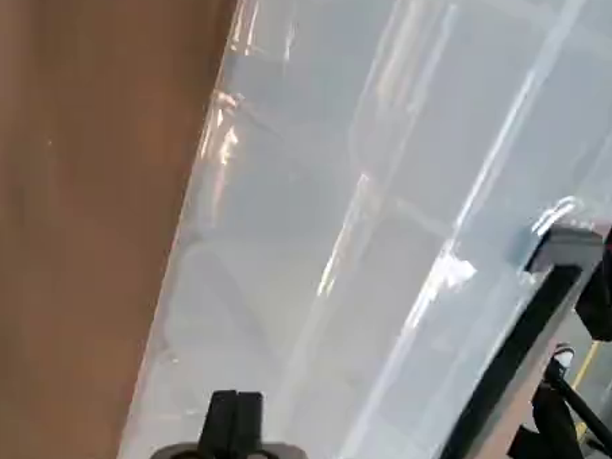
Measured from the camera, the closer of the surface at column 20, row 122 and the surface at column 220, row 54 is the surface at column 20, row 122.
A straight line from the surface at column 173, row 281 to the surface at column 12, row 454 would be 11.1 cm long.
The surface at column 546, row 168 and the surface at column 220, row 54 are 13.1 cm apart.
